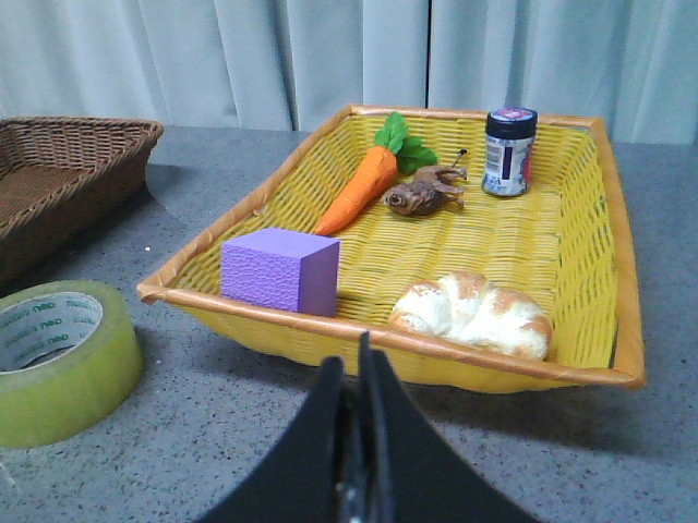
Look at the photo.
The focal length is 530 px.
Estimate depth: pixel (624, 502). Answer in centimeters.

Roughly 27.8 centimetres

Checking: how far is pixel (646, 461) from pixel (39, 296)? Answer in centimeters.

Roughly 40.2 centimetres

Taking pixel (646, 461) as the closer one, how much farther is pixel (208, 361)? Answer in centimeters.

Roughly 9.1 centimetres

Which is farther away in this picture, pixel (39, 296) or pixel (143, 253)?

Pixel (143, 253)

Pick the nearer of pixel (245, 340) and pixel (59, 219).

Pixel (245, 340)

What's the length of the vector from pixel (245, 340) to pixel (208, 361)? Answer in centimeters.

Roughly 5.7 centimetres

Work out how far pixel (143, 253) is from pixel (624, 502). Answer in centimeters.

Roughly 44.5 centimetres

